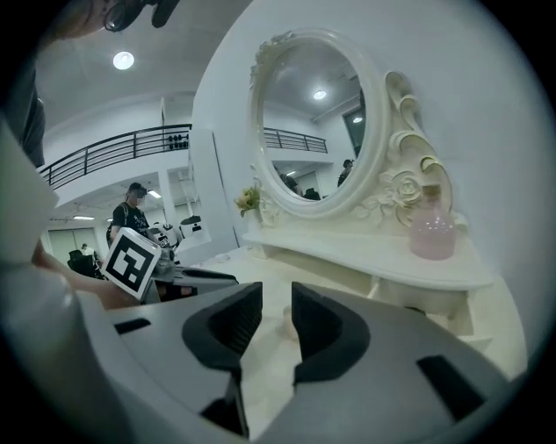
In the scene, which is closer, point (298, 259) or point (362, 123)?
point (362, 123)

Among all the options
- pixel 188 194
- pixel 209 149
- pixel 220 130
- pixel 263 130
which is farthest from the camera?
pixel 188 194

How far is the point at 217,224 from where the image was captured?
1218mm

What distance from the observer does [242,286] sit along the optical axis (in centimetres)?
9.7

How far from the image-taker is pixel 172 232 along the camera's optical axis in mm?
2071

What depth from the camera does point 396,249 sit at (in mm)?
185

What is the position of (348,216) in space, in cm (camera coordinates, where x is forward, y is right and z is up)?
(31.1, 17.7, 1.4)

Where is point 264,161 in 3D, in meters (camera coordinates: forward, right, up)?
(0.544, -0.057, 0.262)

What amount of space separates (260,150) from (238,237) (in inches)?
37.28

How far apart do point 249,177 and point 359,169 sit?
65.5 centimetres

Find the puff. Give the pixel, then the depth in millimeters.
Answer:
(285,323), 180 millimeters

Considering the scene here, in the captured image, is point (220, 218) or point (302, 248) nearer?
point (302, 248)

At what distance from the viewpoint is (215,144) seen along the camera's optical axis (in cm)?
116.5

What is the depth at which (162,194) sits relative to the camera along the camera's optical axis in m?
2.351

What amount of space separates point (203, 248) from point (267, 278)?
40.55 inches

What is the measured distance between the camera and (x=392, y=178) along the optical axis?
0.201 metres

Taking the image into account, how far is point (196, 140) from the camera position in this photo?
105.5 cm

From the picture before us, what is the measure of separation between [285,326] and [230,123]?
1.131m
